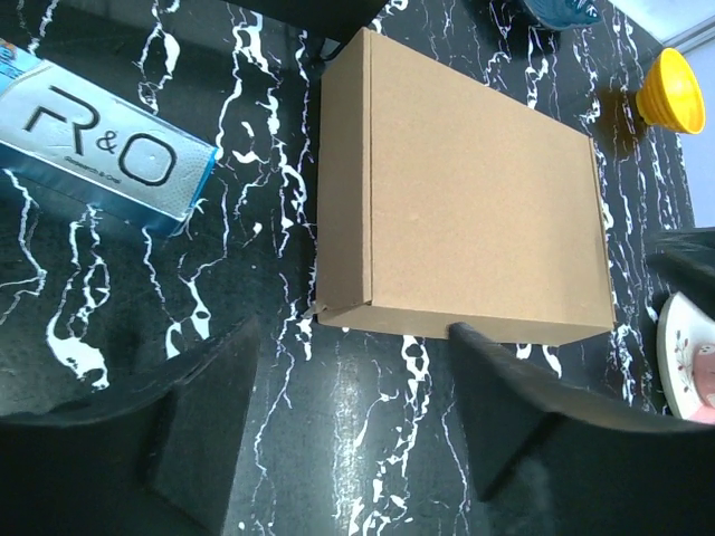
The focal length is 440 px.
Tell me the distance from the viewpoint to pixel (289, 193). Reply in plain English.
The depth is 297 millimetres.
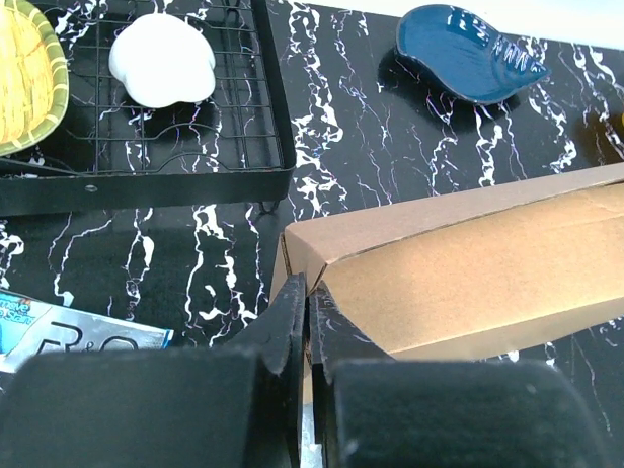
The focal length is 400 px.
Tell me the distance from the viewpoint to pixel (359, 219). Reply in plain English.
The depth is 158 millimetres.
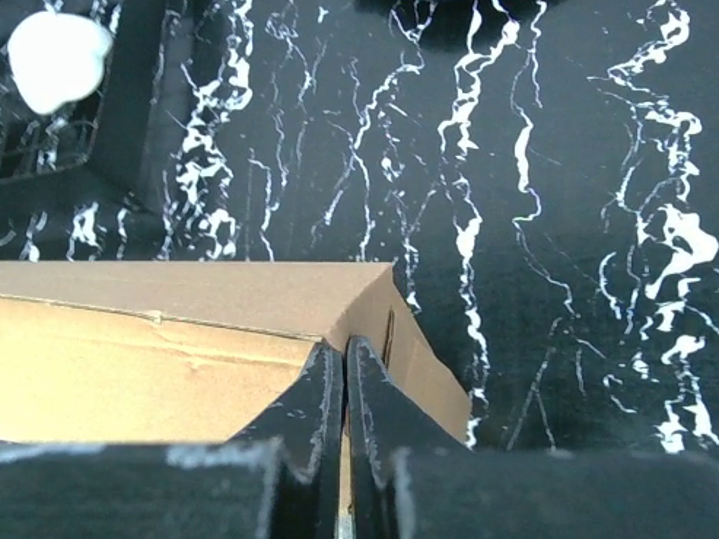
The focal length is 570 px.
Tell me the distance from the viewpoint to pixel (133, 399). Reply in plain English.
The depth is 198 millimetres.
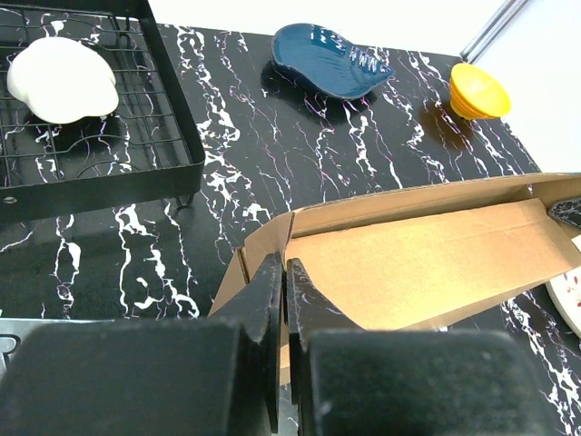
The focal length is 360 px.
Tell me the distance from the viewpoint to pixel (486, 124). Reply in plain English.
The depth is 668 millimetres.
